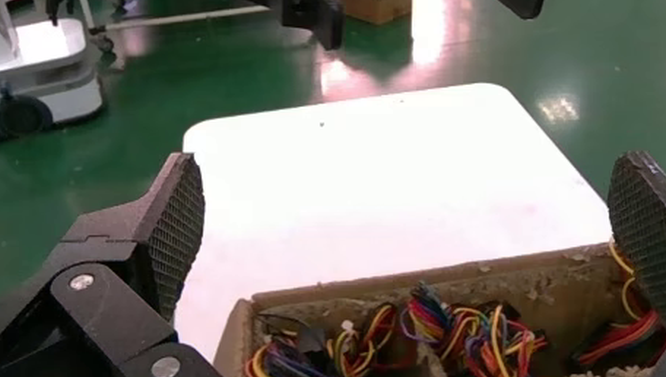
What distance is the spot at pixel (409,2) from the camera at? 2.605 m
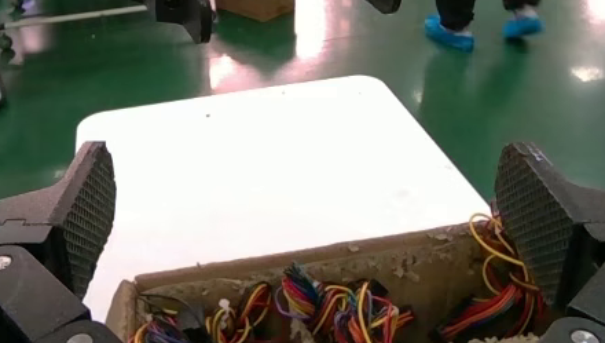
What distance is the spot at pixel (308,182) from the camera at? 0.846 m
